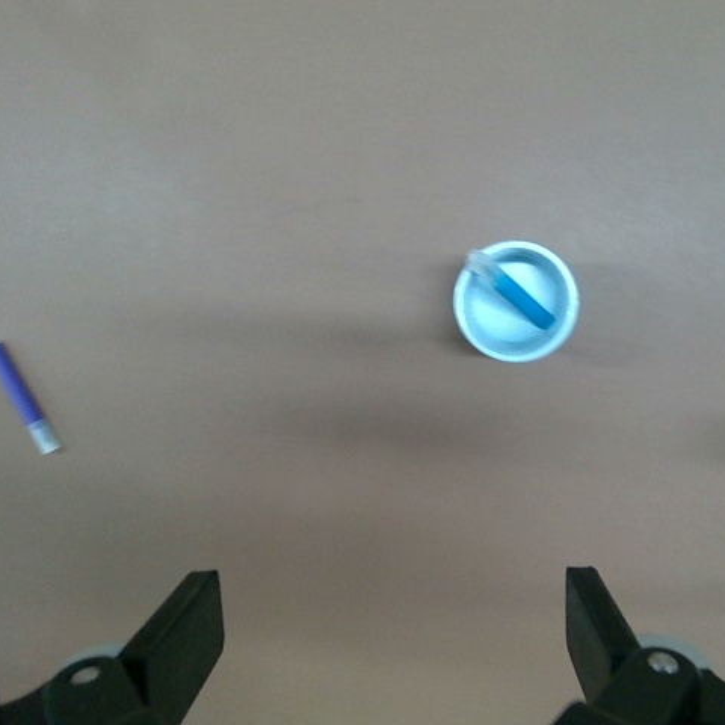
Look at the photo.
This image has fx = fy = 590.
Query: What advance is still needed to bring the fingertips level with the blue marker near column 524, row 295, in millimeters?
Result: Roughly 329 mm.
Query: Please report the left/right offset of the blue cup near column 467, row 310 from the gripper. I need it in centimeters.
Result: 4.2 cm to the right, approximately.
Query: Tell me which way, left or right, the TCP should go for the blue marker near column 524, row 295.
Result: Right, judging by the image.
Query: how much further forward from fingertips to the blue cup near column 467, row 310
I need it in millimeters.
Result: I'd say 326 mm.
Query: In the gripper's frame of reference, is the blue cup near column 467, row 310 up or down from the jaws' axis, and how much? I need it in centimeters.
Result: Move 6.7 cm up.
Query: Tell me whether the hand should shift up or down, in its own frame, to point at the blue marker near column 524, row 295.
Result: Shift up.
